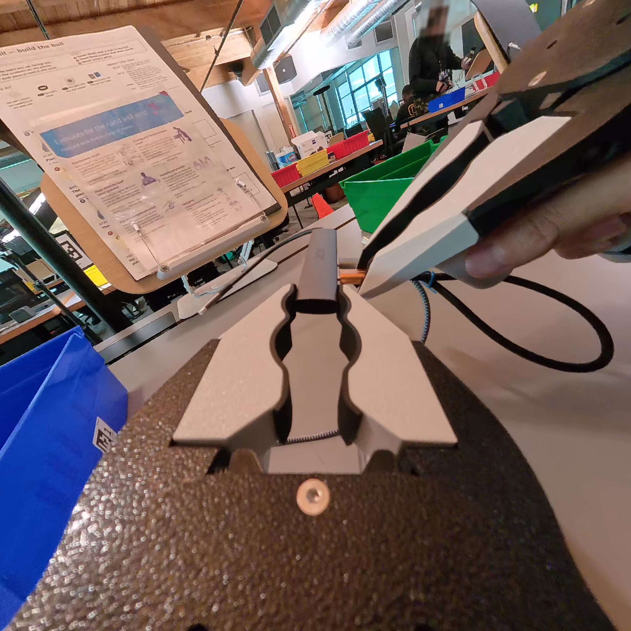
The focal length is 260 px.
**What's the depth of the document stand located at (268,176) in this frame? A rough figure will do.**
Approximately 0.53 meters

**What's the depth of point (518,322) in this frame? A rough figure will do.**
Approximately 0.21 meters

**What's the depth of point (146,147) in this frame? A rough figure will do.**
Approximately 0.45 meters

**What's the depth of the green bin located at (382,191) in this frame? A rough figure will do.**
Approximately 0.38 meters

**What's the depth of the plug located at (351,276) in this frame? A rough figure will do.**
Approximately 0.15 meters

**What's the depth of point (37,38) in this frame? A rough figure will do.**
Approximately 3.43 meters

